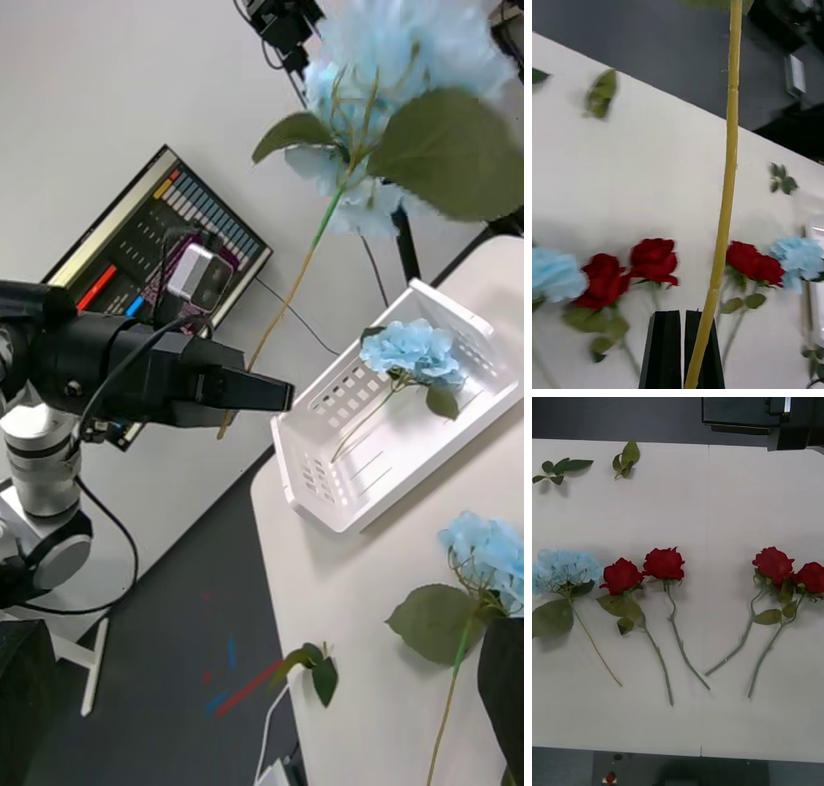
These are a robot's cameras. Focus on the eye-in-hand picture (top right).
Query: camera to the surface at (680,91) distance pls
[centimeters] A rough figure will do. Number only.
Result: 168
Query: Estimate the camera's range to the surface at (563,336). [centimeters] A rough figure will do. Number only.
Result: 40
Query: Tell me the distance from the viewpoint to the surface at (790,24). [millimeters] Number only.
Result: 2378
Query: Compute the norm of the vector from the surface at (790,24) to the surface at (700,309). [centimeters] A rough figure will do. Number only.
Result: 275
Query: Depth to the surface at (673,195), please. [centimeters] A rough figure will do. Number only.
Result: 56
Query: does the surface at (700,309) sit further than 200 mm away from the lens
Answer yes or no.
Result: yes
